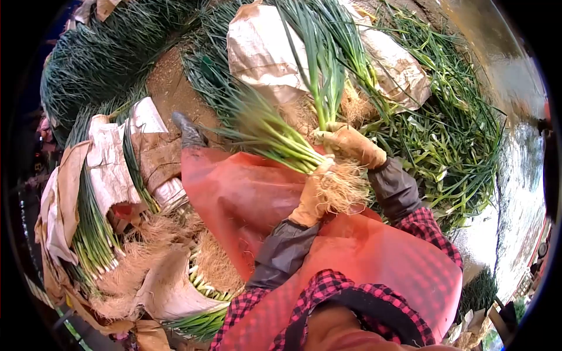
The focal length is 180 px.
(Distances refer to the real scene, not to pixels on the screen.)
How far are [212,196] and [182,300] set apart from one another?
46.8cm

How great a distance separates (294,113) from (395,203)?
38.0 cm

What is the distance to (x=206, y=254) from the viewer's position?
1.762 ft

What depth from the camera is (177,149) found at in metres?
0.709

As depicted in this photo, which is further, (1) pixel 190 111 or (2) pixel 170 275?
(1) pixel 190 111

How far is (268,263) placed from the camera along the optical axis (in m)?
0.337

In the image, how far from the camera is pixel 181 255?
0.574 metres

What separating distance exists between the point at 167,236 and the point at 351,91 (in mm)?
787

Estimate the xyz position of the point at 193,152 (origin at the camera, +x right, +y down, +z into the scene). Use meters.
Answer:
(-0.303, -0.084, 0.546)

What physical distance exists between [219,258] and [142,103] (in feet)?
3.025

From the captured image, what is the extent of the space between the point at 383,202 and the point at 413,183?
0.089 meters

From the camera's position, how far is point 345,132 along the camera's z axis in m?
0.350

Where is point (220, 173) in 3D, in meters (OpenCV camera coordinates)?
(-0.144, -0.011, 0.397)

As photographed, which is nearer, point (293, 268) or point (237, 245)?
point (293, 268)

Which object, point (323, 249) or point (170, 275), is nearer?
point (323, 249)

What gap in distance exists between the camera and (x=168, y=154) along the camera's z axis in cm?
67.4

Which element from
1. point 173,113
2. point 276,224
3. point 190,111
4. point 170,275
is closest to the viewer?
point 276,224

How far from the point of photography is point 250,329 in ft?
0.648

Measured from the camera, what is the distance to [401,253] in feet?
0.653

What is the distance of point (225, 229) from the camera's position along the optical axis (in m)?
0.410

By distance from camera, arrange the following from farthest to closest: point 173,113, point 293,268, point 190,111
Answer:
1. point 190,111
2. point 173,113
3. point 293,268

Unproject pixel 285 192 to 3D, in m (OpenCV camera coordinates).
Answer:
(0.005, 0.034, 0.415)

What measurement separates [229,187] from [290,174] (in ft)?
0.586
